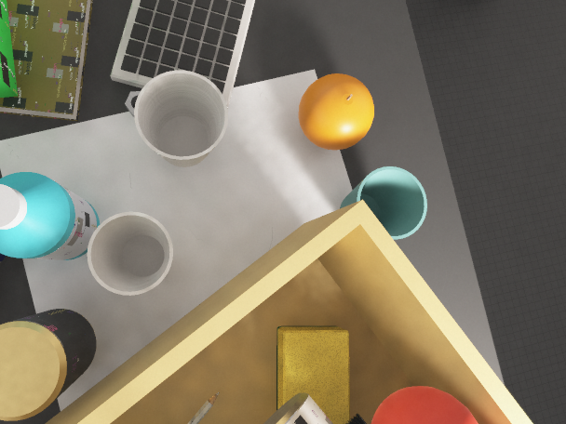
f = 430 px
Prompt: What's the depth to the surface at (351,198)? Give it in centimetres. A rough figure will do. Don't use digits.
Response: forty-four centimetres

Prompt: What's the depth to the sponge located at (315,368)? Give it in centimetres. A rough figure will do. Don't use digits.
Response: forty-three centimetres

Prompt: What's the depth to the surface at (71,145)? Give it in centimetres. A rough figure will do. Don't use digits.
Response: forty-four centimetres

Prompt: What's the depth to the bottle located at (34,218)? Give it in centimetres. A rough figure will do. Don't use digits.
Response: thirty centimetres

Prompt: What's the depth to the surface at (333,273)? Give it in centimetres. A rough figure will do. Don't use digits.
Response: forty-six centimetres

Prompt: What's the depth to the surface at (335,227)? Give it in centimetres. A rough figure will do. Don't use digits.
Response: thirty-one centimetres

